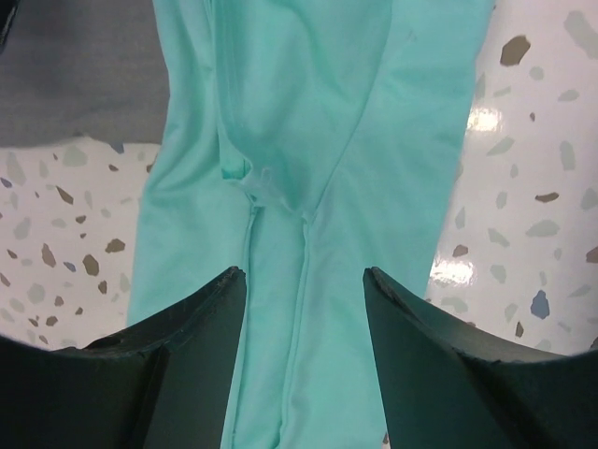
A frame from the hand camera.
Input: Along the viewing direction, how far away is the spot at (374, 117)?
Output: From the viewpoint of this photo, the spot at (374, 117) is 240mm away.
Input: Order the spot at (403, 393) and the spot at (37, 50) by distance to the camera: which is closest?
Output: Of the spot at (403, 393) and the spot at (37, 50), the shallower in depth is the spot at (403, 393).
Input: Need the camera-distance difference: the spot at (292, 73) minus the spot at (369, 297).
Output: The distance from the camera to the spot at (292, 73) exceeds that to the spot at (369, 297) by 96mm.
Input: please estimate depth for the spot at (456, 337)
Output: The spot at (456, 337) is at a depth of 77mm.
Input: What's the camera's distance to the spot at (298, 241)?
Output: From the viewpoint of this photo, the spot at (298, 241) is 271mm away.
